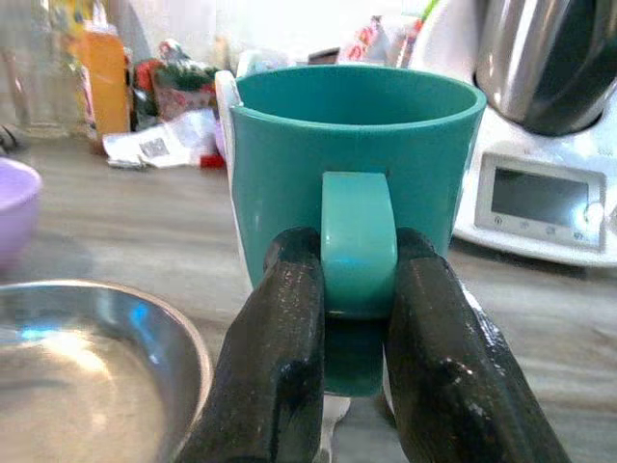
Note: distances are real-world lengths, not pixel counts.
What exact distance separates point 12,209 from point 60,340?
7.7 cm

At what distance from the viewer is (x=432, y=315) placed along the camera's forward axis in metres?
0.063

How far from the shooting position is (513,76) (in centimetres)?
43.8

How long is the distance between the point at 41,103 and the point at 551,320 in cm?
69.9

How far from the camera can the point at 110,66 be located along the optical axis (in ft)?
1.676

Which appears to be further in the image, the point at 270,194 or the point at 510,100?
the point at 510,100

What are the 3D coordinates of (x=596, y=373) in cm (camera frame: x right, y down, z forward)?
(18.7, 9.7, 25.6)

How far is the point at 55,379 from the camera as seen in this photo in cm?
18.5

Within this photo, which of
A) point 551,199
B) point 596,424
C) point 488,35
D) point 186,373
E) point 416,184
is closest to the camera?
point 416,184

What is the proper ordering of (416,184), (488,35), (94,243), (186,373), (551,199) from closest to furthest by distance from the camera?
(416,184) → (186,373) → (94,243) → (551,199) → (488,35)

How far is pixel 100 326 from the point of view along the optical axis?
204 millimetres

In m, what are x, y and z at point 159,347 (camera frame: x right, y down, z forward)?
(-0.074, 0.060, 0.193)

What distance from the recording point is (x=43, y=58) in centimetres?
57.6

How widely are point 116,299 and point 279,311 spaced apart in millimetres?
179

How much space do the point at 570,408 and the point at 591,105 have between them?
0.289 m

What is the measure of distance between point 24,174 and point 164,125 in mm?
304

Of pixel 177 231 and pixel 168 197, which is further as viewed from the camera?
pixel 168 197

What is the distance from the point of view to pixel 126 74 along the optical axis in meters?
0.535

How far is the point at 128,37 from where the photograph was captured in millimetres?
679

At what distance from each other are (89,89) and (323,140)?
53.4 centimetres

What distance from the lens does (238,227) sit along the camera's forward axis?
0.137 metres

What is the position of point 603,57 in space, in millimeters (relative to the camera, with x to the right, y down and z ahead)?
(251, -144, 336)

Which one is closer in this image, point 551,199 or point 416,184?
point 416,184
